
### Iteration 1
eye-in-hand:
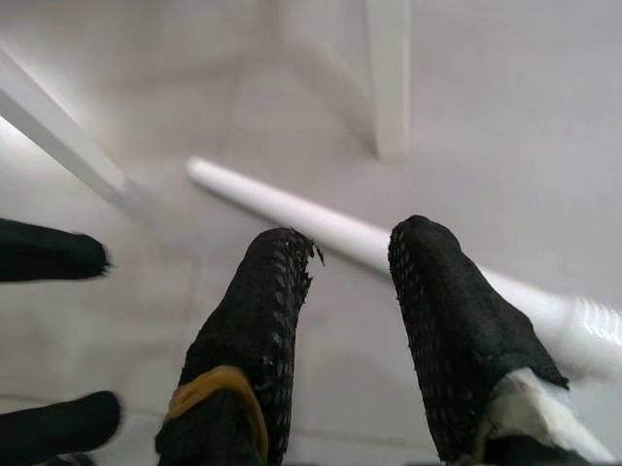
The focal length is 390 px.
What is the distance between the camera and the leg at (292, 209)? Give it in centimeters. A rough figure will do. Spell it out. thirty-seven centimetres

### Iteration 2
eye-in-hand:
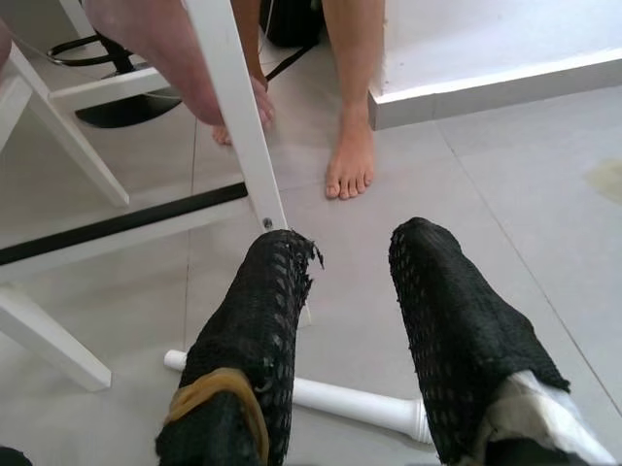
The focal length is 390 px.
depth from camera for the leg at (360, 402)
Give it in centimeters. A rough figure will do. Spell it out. fifty-three centimetres
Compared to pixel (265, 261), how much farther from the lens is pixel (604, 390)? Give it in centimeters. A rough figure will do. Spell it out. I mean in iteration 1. nineteen centimetres

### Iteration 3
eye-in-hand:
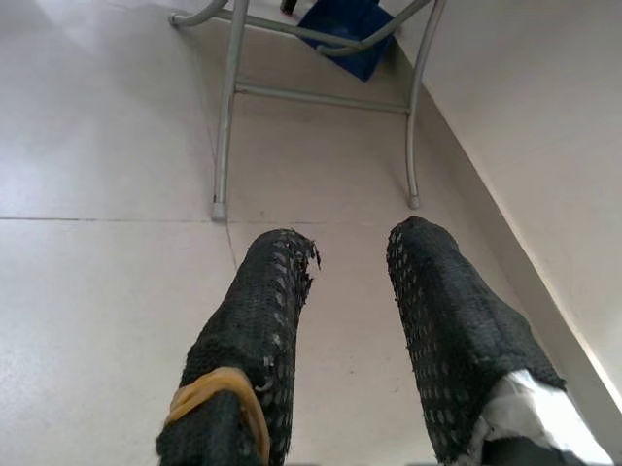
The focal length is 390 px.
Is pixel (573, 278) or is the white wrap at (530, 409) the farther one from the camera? pixel (573, 278)
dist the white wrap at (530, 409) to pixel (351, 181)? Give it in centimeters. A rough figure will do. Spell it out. eighty-eight centimetres
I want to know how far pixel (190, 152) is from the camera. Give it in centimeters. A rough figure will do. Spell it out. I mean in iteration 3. eighty centimetres
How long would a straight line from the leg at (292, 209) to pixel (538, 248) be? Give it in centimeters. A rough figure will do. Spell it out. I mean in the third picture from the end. twenty-two centimetres
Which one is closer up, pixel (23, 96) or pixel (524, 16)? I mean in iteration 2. pixel (23, 96)
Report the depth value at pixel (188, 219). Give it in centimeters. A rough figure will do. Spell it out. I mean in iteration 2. forty-four centimetres
